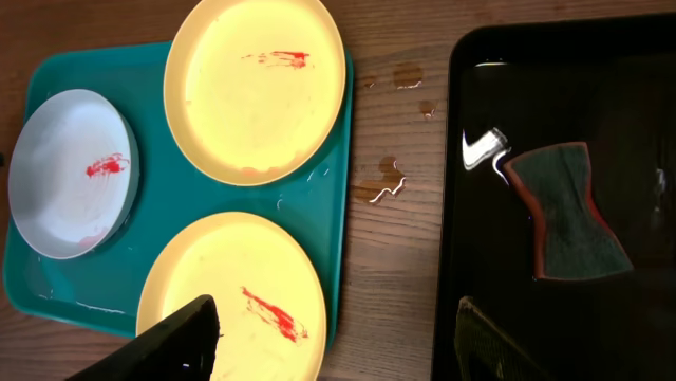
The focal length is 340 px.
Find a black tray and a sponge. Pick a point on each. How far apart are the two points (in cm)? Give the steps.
Black tray: at (634, 307), depth ≈ 23.0 cm
Sponge: at (567, 212), depth ≈ 22.2 cm
Offset across the image ≈ 8.3 cm
Depth offset = 23.0 - 22.2 = 0.8 cm
Distance = sqrt(offset across the image^2 + depth offset^2) = sqrt(8.3^2 + 0.8^2) = 8.3 cm
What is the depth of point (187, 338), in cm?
7.7
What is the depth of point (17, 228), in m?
0.408
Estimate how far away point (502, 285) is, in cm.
25.2
